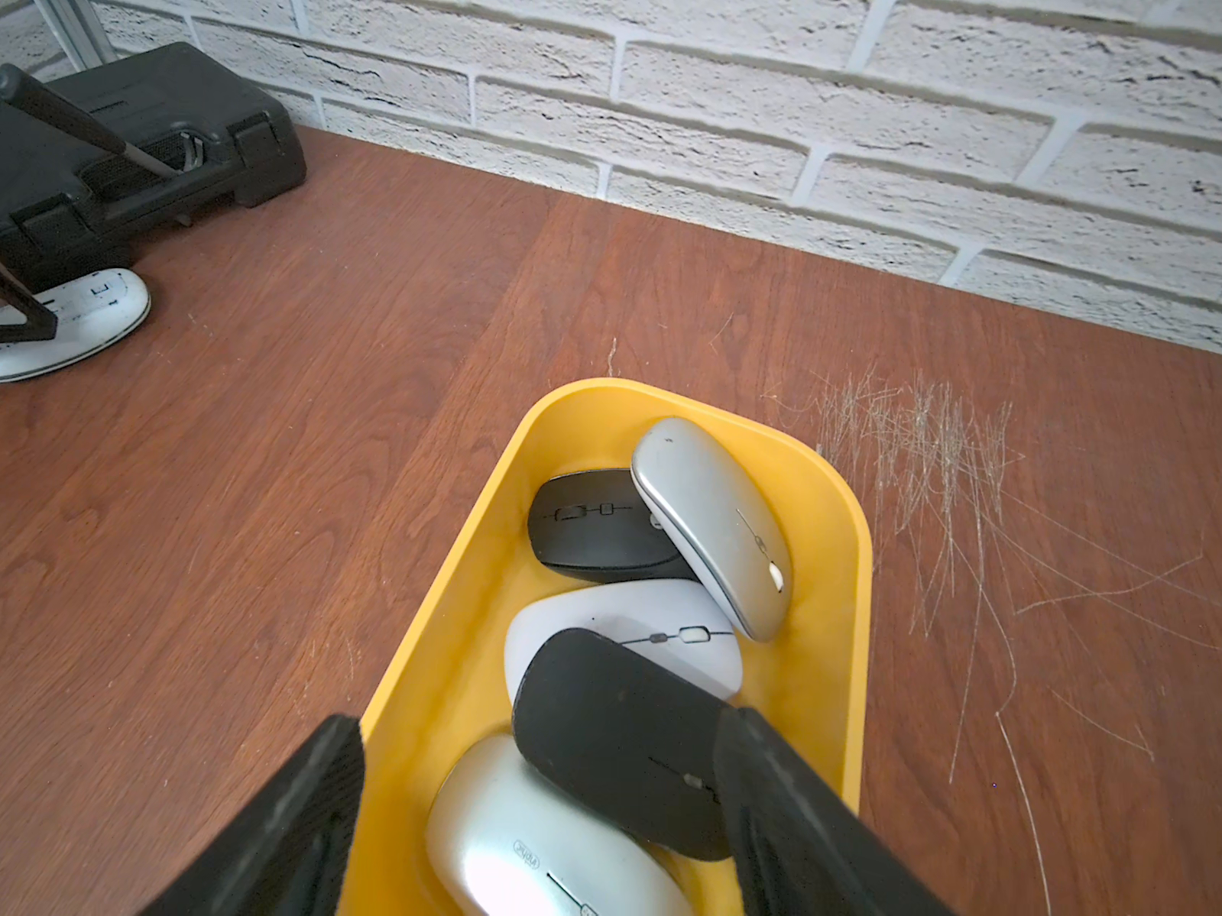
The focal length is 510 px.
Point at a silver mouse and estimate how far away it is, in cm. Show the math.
Position in the image: (698, 490)
Endpoints: (650, 429), (786, 611)
Span in the image = √((786 − 650)² + (611 − 429)²) = 227 px
Actual span ≈ 10.5 cm
Depth = focal length × actual span ÷ span in the image = 510 × 10.5 ÷ 227 = 23.6 cm
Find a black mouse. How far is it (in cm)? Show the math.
Position in the image: (596, 538)
Endpoints: (607, 469), (613, 581)
Span in the image = √((613 − 607)² + (581 − 469)²) = 112 px
Actual span ≈ 5.6 cm
Depth = focal length × actual span ÷ span in the image = 510 × 5.6 ÷ 112 = 25.5 cm
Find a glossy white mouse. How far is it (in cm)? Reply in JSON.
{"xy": [662, 618], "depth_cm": 24.3}
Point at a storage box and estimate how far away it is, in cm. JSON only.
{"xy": [439, 703], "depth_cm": 23.7}
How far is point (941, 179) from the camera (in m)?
0.397
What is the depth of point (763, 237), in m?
0.468
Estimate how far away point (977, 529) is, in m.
0.303
